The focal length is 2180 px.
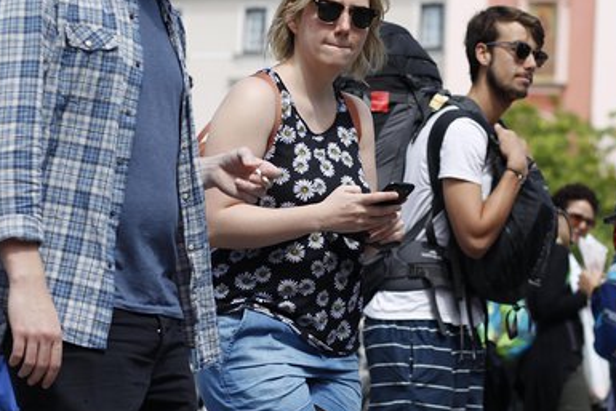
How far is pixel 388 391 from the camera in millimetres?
6477

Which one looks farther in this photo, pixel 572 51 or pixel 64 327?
pixel 572 51

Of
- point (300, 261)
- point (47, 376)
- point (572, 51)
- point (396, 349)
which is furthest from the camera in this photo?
point (572, 51)

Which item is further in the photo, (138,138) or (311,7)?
(311,7)

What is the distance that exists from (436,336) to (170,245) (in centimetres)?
221

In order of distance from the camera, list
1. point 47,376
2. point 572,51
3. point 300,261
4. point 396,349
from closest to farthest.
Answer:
point 47,376, point 300,261, point 396,349, point 572,51

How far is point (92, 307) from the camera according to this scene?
4121 mm

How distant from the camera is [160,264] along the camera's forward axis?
14.2ft

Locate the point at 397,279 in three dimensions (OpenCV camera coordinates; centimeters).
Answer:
(27, 22, 648)

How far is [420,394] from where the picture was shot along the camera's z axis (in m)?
6.44

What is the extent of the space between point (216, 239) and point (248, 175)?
20cm

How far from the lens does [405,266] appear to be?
6.47 meters

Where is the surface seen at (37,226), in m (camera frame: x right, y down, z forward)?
(-0.50, 0.04, 4.06)

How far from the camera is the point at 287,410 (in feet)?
16.0

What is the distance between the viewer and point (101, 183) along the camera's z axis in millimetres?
4175

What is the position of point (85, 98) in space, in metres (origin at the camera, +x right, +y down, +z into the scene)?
(-0.43, -0.21, 4.19)

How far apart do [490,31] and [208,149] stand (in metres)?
2.08

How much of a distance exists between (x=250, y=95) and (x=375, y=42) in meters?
0.56

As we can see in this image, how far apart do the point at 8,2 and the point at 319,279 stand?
1.24m

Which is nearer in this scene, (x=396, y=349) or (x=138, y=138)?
(x=138, y=138)

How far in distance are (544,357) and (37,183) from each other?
7.03 metres

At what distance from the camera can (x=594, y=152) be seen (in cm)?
5552

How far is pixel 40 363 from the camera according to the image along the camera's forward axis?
13.2 feet
